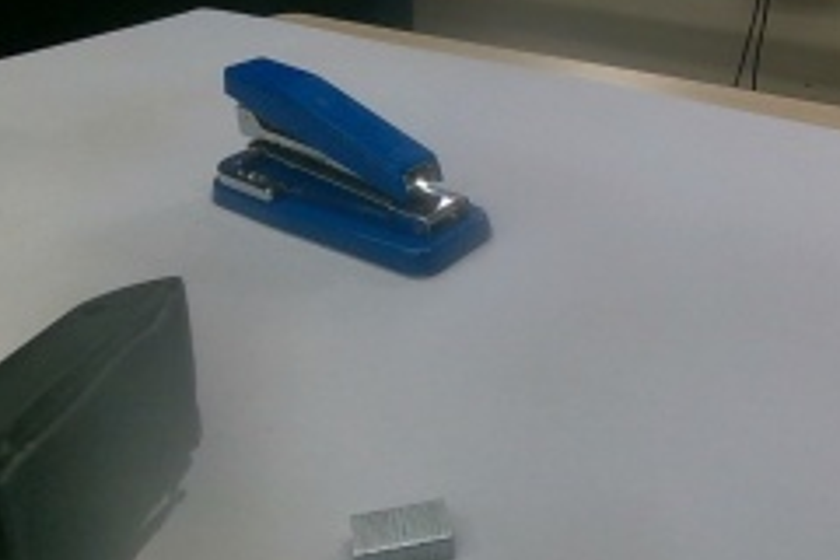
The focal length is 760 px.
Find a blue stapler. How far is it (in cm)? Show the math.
Position in the image: (330, 176)
Endpoints: (322, 244), (372, 113)
Size in the image = sqrt((372 - 322)**2 + (244 - 113)**2) = 140 px
Physical size ~ 5.8 cm
Distance = focal length * physical size / size in the image = 760 * 5.8 / 140 = 31.5 cm
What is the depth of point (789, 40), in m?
1.449
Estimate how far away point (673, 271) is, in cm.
29.7
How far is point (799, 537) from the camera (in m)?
0.187
